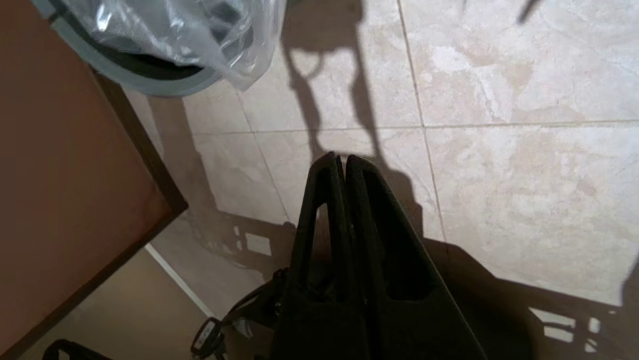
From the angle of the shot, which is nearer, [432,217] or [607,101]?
[607,101]

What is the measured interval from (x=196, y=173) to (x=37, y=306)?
377 mm

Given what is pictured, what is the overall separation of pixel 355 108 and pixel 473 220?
23.4cm

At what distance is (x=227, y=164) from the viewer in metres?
0.834

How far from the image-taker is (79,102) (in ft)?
2.625

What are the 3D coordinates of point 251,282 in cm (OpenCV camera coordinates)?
(-17.4, 25.7, 107.1)

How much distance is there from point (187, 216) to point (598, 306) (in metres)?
0.843

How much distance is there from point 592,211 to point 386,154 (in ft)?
0.883

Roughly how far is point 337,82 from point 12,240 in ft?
2.011

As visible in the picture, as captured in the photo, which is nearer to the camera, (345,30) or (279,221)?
(345,30)

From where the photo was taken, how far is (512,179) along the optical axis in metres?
0.549

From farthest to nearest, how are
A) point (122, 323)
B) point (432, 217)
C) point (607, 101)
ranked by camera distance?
point (122, 323) > point (432, 217) > point (607, 101)

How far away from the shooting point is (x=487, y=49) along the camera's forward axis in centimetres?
47.5

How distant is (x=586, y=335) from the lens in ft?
2.081

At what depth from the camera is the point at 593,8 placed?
1.331 ft

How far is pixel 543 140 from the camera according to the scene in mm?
502

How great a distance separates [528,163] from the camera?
1.727ft

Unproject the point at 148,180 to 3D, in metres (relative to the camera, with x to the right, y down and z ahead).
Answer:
(-0.376, 0.000, 0.930)

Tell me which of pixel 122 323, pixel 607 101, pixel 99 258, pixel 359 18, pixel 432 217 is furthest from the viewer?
pixel 122 323

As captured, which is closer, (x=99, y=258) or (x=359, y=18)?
(x=359, y=18)

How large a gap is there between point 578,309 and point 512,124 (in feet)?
1.023

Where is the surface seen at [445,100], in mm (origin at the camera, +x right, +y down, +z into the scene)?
(155, -98, 534)

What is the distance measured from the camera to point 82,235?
32.23 inches
